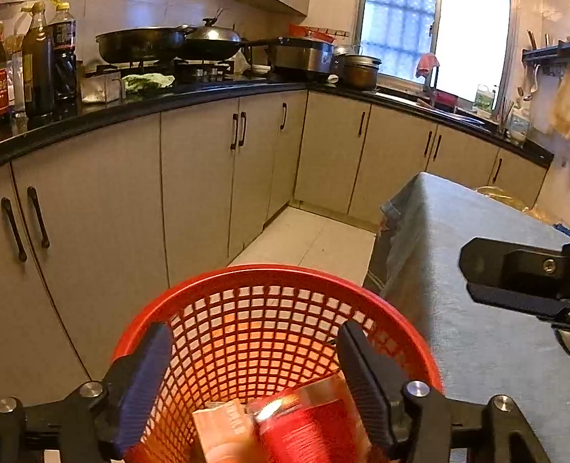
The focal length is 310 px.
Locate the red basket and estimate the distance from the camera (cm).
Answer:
[207,314], 23.7 cm

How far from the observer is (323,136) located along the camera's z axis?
5.546 ft

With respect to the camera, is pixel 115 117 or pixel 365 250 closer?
pixel 115 117

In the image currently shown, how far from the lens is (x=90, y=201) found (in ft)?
1.810

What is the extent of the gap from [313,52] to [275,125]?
551mm

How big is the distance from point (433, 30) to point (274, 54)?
118.5 centimetres

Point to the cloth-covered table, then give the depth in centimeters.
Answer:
(487, 339), 21.7 centimeters

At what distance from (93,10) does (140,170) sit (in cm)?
75.7

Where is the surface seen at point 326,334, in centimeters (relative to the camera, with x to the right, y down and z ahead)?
(3.6, 8.7, 25.6)

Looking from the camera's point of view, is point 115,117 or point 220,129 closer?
point 115,117

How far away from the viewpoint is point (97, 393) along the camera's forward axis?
0.208ft

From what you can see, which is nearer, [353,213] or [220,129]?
[220,129]

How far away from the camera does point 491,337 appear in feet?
0.718

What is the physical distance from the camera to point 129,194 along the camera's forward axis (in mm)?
660

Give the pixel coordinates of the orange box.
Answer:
(229,456)

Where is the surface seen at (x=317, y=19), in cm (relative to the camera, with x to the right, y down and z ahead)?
(26.3, -150.4, 184.5)

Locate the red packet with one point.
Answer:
(308, 441)

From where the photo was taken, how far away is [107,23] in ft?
2.785

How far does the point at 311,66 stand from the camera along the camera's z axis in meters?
1.525

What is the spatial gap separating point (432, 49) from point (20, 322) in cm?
250.5

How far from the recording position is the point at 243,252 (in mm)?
1485
